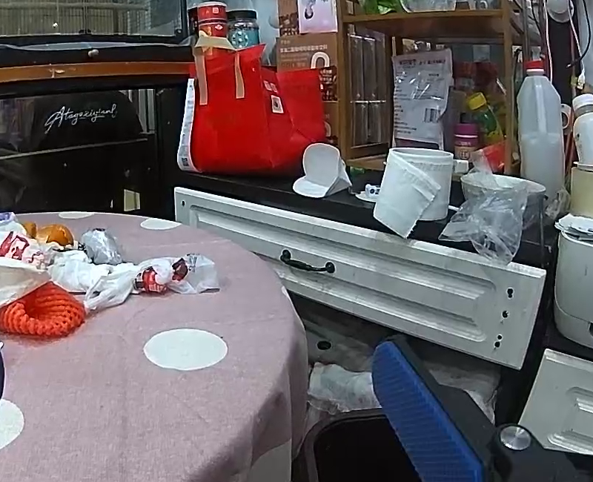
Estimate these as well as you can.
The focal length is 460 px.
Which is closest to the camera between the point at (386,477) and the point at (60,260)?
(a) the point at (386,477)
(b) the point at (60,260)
(b)
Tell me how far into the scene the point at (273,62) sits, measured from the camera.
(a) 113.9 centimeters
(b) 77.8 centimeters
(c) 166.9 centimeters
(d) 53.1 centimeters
(a)
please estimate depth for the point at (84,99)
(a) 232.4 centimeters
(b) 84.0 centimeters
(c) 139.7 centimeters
(c)
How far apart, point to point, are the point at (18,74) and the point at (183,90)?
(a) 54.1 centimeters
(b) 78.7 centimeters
(b)
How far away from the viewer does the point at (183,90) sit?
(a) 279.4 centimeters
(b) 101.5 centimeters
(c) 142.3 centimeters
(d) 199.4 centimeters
(c)
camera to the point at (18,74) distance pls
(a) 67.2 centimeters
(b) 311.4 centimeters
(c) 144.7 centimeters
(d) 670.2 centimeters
(a)
